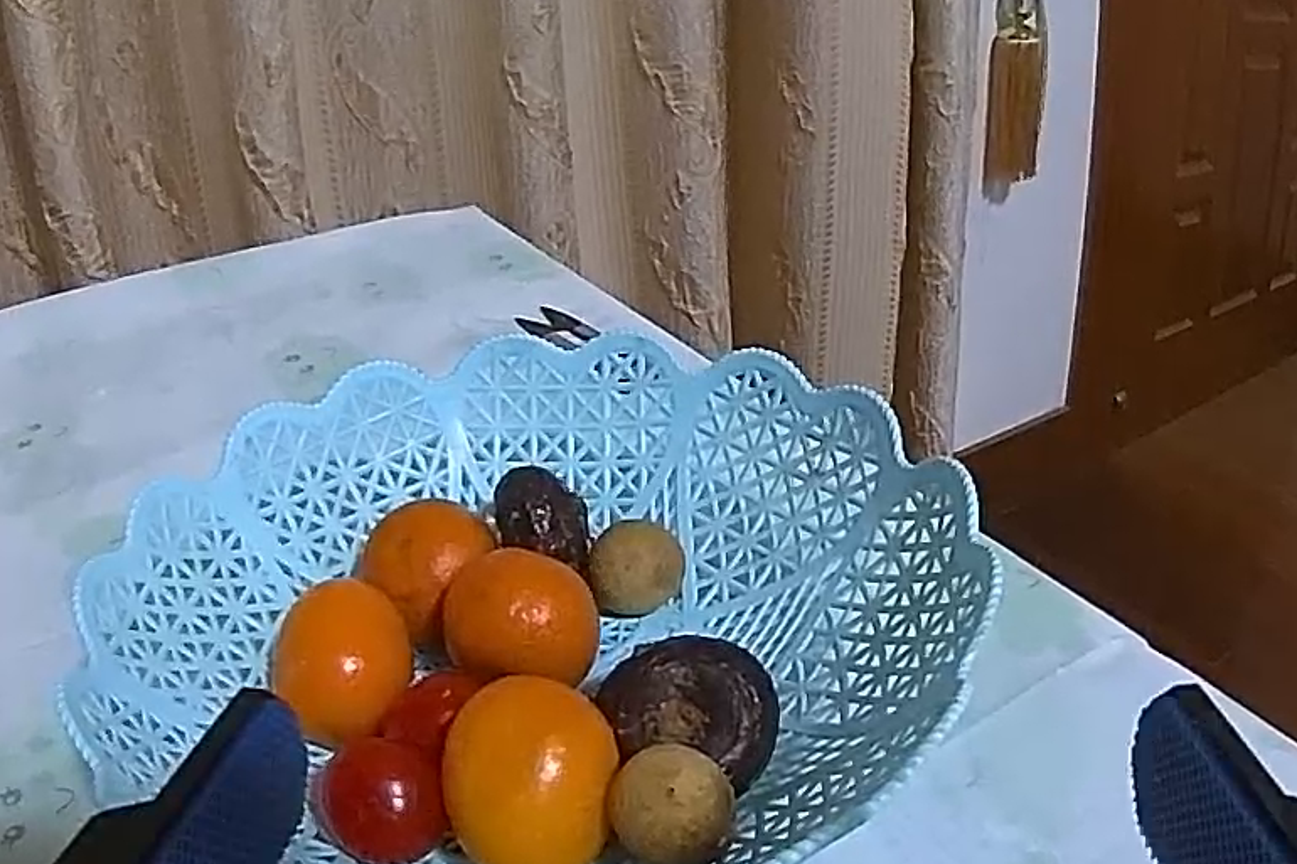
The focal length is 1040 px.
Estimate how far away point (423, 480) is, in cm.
30.6
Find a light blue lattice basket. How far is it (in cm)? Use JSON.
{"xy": [837, 556], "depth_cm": 26.8}
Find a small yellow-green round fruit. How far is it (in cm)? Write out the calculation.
Position in the image: (669, 799)
Edges: (608, 808), (733, 808)
Apparent span = 733 − 608 = 125 px
True span ≈ 2.4 cm
Depth = focal length × true span ÷ apparent span = 1040 × 2.4 ÷ 125 = 20.0 cm
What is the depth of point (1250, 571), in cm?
146.4
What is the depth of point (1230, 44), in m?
1.491
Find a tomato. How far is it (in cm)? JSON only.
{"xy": [379, 792], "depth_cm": 19.5}
